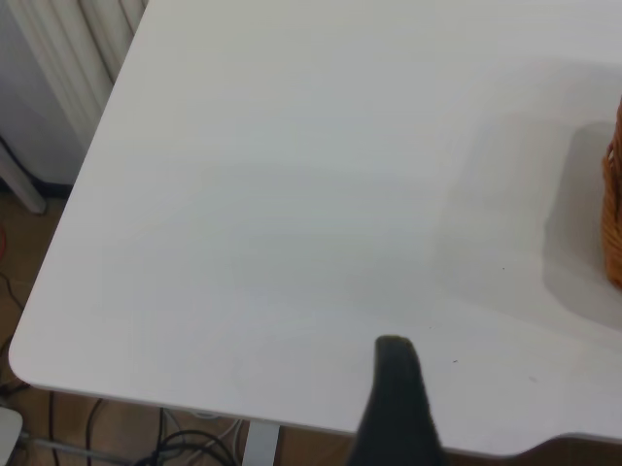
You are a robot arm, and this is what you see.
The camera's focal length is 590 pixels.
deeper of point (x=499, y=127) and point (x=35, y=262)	point (x=35, y=262)
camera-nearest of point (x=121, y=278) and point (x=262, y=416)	point (x=262, y=416)
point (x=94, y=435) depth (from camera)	130 cm
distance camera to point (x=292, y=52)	68 cm
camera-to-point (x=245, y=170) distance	59 cm
